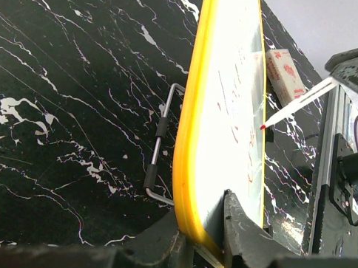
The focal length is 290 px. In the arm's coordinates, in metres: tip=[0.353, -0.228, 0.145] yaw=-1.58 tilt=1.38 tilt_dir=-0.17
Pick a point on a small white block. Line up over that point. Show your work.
Small white block: at (282, 72)
Where the gripper would land: (104, 239)
Offset right in the picture ≈ 0.263 m
Offset up in the picture ≈ 0.330 m
Picture right, in the arm's axes = (cos(yaw), sin(yaw)) = (cos(-1.58), sin(-1.58)) = (-0.009, -1.000)
Picture up, in the arm's axes = (-sin(yaw), cos(yaw)) = (1.000, -0.009)
Move = offset right × picture right + offset up × picture up = 0.263 × (-0.009, -1.000) + 0.330 × (1.000, -0.009) = (0.328, -0.266) m
New position = tip + move = (0.353, -0.228) + (0.328, -0.266) = (0.681, -0.494) m
Length of the move = √(0.328² + (-0.266)²) = 0.422 m
Lined up before the move (within 0.02 m)? 0.422 ≥ 0.02, so no
